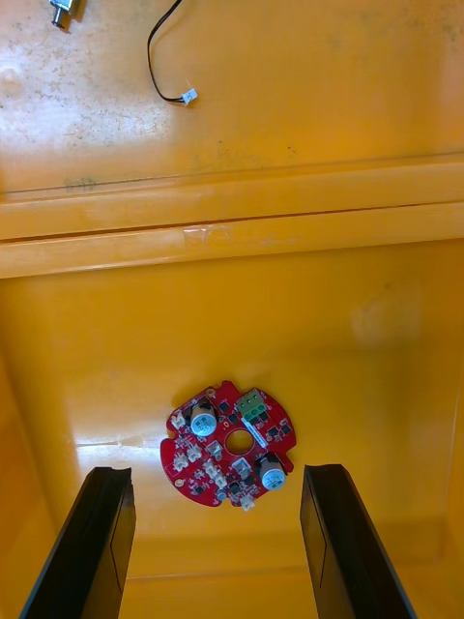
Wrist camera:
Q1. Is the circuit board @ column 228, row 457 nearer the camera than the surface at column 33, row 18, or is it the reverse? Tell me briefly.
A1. The surface at column 33, row 18, it seems.

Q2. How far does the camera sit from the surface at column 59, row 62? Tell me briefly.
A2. 19.5 cm.

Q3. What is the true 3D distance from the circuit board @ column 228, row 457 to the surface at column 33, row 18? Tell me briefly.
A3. Straight line: 27.6 cm.

